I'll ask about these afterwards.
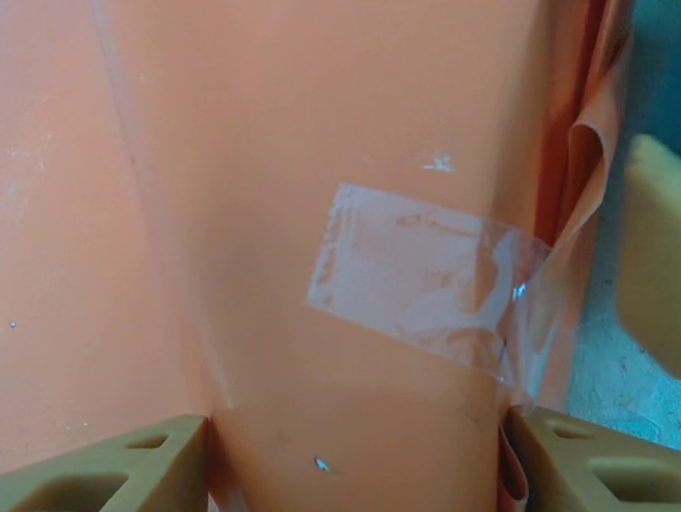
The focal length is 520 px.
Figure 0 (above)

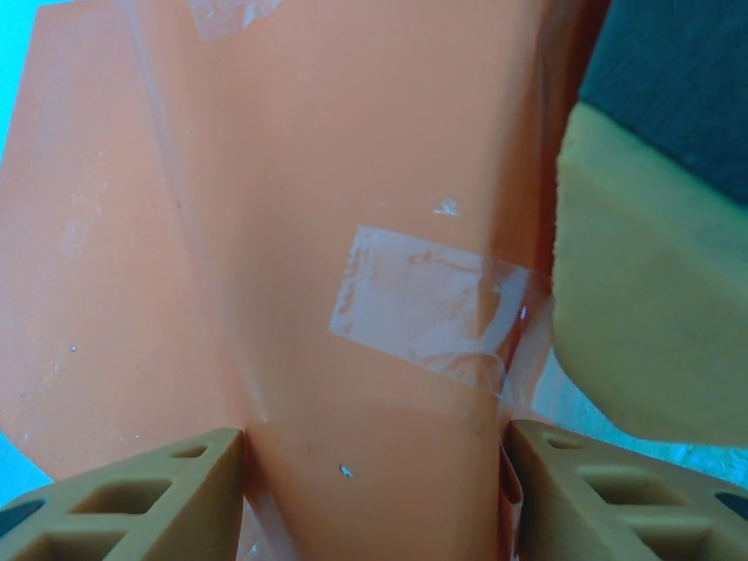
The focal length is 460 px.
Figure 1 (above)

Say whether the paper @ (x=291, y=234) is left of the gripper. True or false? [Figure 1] true
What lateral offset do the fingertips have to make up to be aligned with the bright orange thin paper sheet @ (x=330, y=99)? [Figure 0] 0.4 centimeters left or so.
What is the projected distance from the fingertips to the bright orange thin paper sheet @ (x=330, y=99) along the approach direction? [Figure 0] That'd be 1.6 centimeters.
